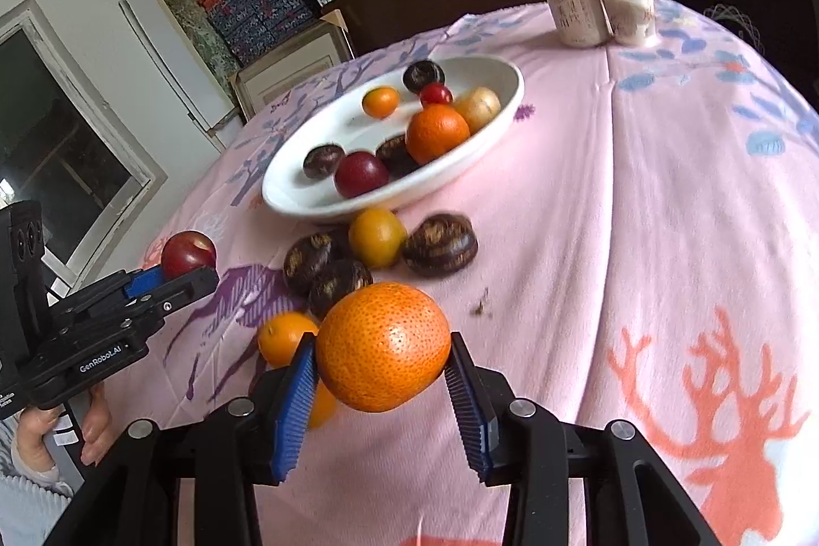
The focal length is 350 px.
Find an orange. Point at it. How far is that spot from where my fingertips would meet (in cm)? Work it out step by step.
Where the fingertips would meet: at (386, 349), depth ~ 12.9 cm
Orange: at (382, 346), depth ~ 9.7 cm
Ahead = object depth - fingertip depth = 9.7 - 12.9 = -3.2 cm
Right of the fingertips ~ -0.1 cm
Down from the fingertips ~ -1.0 cm
Total distance = sqrt(ahead**2 + right**2 + down**2) = sqrt((-3.2)**2 + (-0.1)**2 + (-1.0)**2) = 3.4 cm
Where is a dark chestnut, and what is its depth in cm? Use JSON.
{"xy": [322, 159], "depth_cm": 31.0}
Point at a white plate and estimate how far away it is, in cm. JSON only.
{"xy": [341, 123], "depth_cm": 39.5}
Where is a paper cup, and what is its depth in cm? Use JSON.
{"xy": [638, 26], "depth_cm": 23.3}
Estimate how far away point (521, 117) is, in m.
0.262
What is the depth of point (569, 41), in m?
0.306
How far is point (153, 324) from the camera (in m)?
0.157
